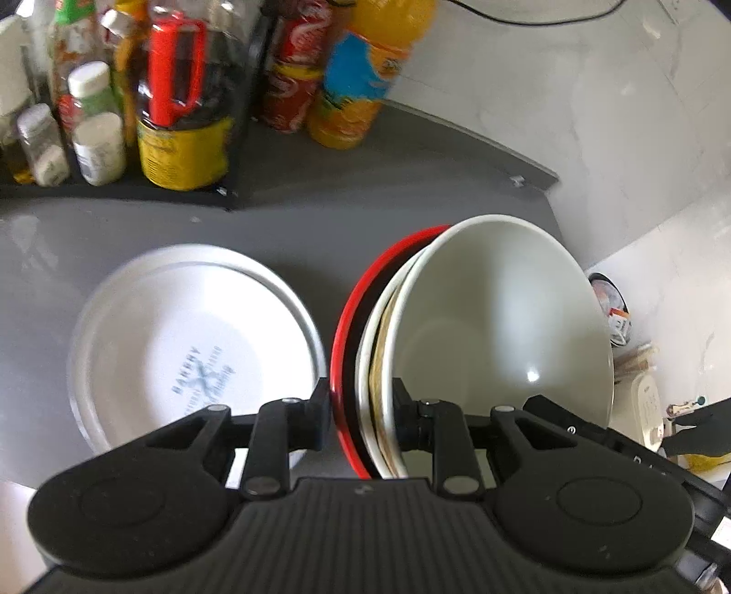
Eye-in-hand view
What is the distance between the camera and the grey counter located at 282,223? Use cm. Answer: 34.2
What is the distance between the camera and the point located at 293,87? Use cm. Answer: 32.9
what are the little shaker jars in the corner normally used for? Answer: they're normally used for holding and sprinkling seasonings.
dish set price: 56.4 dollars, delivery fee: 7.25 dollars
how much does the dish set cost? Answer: the dish set costs 56.4 dollars.
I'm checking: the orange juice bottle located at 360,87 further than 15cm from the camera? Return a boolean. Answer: True
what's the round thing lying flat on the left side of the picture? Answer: it's a white plate with a faded design in the middle.
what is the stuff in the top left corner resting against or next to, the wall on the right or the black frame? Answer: next to the black frame
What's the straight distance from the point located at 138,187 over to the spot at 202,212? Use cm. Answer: 7.5
